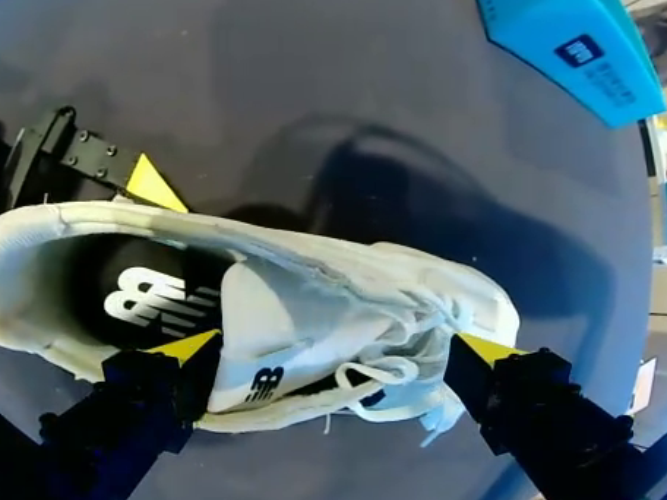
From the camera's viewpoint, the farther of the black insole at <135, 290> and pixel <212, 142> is pixel <212, 142>.
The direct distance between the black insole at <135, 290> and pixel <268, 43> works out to 7.3 inches.
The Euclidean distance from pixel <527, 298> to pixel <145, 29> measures 16.1 inches.
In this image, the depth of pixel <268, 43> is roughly 7.2 inches.
